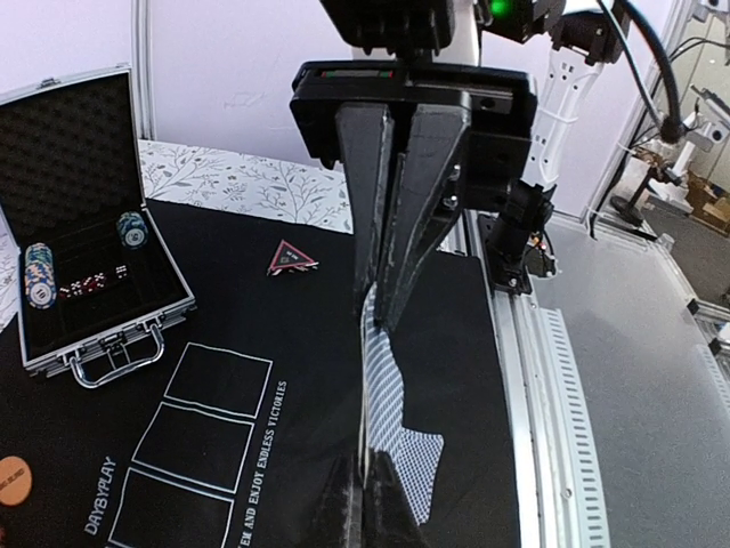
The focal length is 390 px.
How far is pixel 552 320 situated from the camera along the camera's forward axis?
50.8 cm

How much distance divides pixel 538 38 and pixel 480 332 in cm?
52.4

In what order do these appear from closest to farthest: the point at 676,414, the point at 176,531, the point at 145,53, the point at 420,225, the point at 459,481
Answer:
the point at 420,225
the point at 176,531
the point at 459,481
the point at 676,414
the point at 145,53

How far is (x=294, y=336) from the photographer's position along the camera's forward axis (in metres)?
0.417

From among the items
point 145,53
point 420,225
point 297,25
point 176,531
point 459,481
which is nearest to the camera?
point 420,225

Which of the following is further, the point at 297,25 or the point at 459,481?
the point at 297,25

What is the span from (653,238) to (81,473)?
1.180 meters

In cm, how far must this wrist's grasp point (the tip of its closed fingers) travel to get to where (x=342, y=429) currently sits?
26.8

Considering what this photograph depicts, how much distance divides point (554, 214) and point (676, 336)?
36.7cm

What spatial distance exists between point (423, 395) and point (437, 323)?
0.353 feet

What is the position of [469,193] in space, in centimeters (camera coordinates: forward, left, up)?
(17.3, -5.0, 3.5)

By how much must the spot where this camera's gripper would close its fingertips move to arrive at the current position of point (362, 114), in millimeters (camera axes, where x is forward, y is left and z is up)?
(40, 0, 108)

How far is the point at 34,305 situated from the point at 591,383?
0.696 meters

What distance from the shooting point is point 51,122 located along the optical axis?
1.070 feet

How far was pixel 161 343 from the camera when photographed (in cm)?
35.6

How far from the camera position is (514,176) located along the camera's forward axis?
16.4 centimetres

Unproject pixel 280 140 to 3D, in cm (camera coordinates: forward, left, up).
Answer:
(77.4, 17.1, 26.9)

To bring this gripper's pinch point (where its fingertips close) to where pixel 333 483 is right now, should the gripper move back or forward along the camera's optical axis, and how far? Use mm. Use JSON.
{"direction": "back", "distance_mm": 19}

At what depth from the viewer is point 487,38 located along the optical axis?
57.8cm

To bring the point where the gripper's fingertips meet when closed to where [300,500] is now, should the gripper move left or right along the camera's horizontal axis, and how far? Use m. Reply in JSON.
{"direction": "left", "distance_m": 0.051}

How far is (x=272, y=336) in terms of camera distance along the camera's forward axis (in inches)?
16.20

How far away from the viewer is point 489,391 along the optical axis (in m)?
0.402

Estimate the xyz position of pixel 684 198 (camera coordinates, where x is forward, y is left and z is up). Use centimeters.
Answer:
(102.0, -113.1, 25.0)

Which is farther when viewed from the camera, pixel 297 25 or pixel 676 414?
pixel 297 25

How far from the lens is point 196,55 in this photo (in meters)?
0.670

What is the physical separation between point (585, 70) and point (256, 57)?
0.583 m

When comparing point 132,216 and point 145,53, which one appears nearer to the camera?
point 132,216
